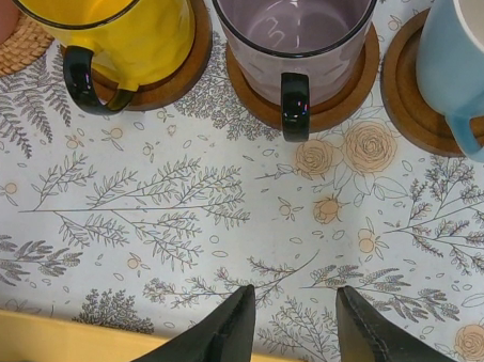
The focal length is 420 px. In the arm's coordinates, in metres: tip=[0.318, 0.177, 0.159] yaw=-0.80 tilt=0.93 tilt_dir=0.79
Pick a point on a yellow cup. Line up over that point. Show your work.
Yellow cup: pixel (128, 31)
Going straight down, the gripper lands at: (302, 281)
Error right in the image: about -0.094 m
Error up in the image: about 0.139 m
Image right, in the arm's axes = (cos(yaw), sin(yaw)) = (cos(-0.80), sin(-0.80)) = (0.697, -0.717)
Image up, in the arm's axes = (-sin(yaw), cos(yaw)) = (0.717, 0.697)
Move = error right * image right + error up * image up = -0.094 * (0.697, -0.717) + 0.139 * (0.717, 0.697) = (0.034, 0.164) m
New position = tip + move = (0.318, 0.177) + (0.034, 0.164) = (0.352, 0.341) m
Distance to move = sqrt(0.034^2 + 0.164^2) = 0.167 m
Lined up before the move (within 0.02 m)? 0.167 >= 0.02, so no
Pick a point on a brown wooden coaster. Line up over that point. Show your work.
Brown wooden coaster: pixel (328, 113)
Going straight down, the gripper lands at: (302, 281)
Error right in the image: about 0.018 m
Error up in the image: about 0.118 m
Image right, in the arm's axes = (cos(yaw), sin(yaw)) = (cos(-0.80), sin(-0.80)) = (0.697, -0.717)
Image up, in the arm's axes = (-sin(yaw), cos(yaw)) = (0.717, 0.697)
Move = error right * image right + error up * image up = 0.018 * (0.697, -0.717) + 0.118 * (0.717, 0.697) = (0.097, 0.069) m
New position = tip + move = (0.318, 0.177) + (0.097, 0.069) = (0.415, 0.246) m
Distance to move = sqrt(0.097^2 + 0.069^2) = 0.119 m
Lined up before the move (within 0.02 m)? 0.119 >= 0.02, so no
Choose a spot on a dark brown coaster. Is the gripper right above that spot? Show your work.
Dark brown coaster: pixel (416, 121)
Going straight down, the gripper lands at: (302, 281)
Error right in the image: about 0.080 m
Error up in the image: about 0.113 m
Image right, in the arm's axes = (cos(yaw), sin(yaw)) = (cos(-0.80), sin(-0.80)) = (0.697, -0.717)
Image up, in the arm's axes = (-sin(yaw), cos(yaw)) = (0.717, 0.697)
Move = error right * image right + error up * image up = 0.080 * (0.697, -0.717) + 0.113 * (0.717, 0.697) = (0.137, 0.021) m
New position = tip + move = (0.318, 0.177) + (0.137, 0.021) = (0.455, 0.198) m
Distance to move = sqrt(0.137^2 + 0.021^2) = 0.139 m
Lined up (within 0.02 m)? 0.139 >= 0.02, so no
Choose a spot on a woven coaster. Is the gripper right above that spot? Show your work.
Woven coaster: pixel (29, 41)
Going straight down, the gripper lands at: (302, 281)
Error right in the image: about -0.200 m
Error up in the image: about 0.176 m
Image right, in the arm's axes = (cos(yaw), sin(yaw)) = (cos(-0.80), sin(-0.80)) = (0.697, -0.717)
Image up, in the arm's axes = (-sin(yaw), cos(yaw)) = (0.717, 0.697)
Move = error right * image right + error up * image up = -0.200 * (0.697, -0.717) + 0.176 * (0.717, 0.697) = (-0.013, 0.266) m
New position = tip + move = (0.318, 0.177) + (-0.013, 0.266) = (0.305, 0.443) m
Distance to move = sqrt((-0.013)^2 + 0.266^2) = 0.266 m
Lined up (within 0.02 m)? 0.266 >= 0.02, so no
